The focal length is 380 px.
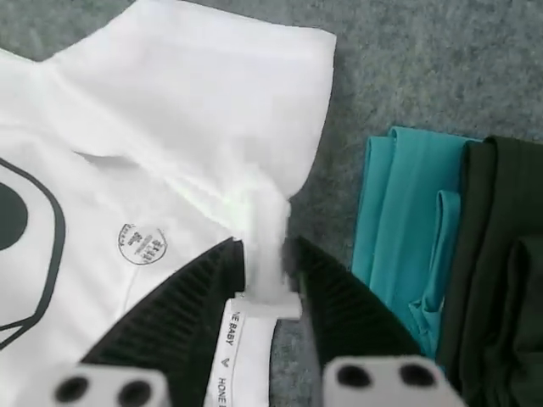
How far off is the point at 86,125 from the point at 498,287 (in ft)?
0.65

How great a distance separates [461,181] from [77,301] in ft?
0.63

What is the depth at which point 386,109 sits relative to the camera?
0.621 ft

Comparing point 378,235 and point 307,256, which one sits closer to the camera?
point 307,256

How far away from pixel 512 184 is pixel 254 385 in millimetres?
158

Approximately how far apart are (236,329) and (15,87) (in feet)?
0.50

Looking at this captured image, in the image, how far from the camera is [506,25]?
0.19 metres

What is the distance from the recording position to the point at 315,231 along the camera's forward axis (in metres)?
0.19

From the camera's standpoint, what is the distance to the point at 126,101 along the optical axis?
0.552 feet

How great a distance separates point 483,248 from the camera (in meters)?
0.17

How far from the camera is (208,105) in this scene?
17.2cm

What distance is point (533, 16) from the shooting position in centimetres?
19.1

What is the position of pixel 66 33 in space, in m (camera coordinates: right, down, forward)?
(-0.089, -0.074, 0.172)

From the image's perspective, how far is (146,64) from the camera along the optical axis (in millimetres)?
172

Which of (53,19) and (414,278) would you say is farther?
(414,278)

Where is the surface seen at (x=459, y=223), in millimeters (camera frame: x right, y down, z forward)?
(90, 12, 180)

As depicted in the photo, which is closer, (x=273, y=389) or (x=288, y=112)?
(x=288, y=112)

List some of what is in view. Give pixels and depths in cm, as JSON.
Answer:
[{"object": "folded teal shirt", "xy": [407, 229], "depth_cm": 18.9}, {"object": "dark shirt", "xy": [501, 254], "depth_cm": 17.5}]
